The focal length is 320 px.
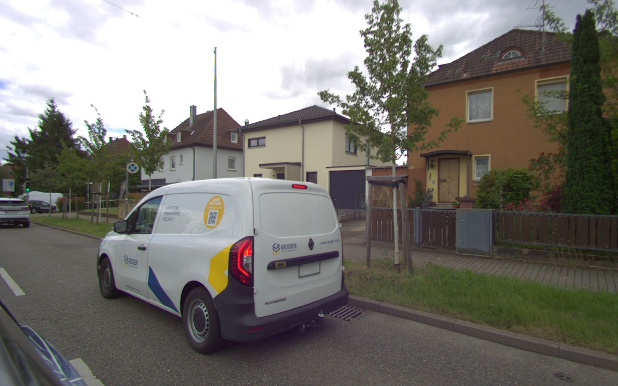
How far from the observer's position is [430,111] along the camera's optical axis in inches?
217

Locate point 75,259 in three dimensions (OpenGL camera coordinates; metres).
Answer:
(-5.95, -1.71, -8.35)

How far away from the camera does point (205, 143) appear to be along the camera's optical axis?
3179 centimetres

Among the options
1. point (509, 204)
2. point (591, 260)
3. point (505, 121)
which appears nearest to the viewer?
point (591, 260)

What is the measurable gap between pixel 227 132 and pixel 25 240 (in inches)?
950

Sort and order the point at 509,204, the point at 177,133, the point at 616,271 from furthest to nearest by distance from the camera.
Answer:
the point at 177,133 → the point at 509,204 → the point at 616,271

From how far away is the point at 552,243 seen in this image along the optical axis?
6.78m

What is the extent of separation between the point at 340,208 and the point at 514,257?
6097 millimetres

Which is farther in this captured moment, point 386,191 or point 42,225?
point 42,225

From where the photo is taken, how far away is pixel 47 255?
9.02 m

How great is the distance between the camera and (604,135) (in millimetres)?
6640

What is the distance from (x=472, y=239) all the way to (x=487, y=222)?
0.51 meters

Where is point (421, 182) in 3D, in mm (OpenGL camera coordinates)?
(5703, 428, -15627)

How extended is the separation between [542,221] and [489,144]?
8983mm

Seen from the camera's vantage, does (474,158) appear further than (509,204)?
Yes

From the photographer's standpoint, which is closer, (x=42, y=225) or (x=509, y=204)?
(x=509, y=204)

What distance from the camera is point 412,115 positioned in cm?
561

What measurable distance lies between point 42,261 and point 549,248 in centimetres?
1186

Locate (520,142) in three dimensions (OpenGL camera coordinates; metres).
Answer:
(9.47, 2.12, -14.07)

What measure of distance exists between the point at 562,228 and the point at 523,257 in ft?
3.10

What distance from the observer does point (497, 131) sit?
14.6 m

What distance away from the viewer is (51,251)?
9.67 meters

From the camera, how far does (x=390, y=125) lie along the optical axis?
5848mm
